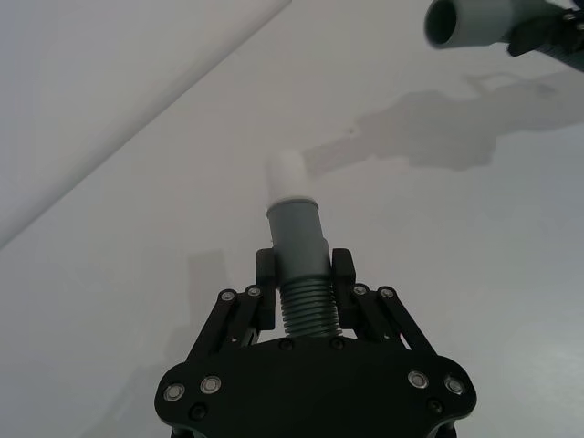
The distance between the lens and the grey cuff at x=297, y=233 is 159 mm.
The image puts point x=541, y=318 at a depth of 219 mm.
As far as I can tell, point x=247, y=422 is 85 mm from the camera.
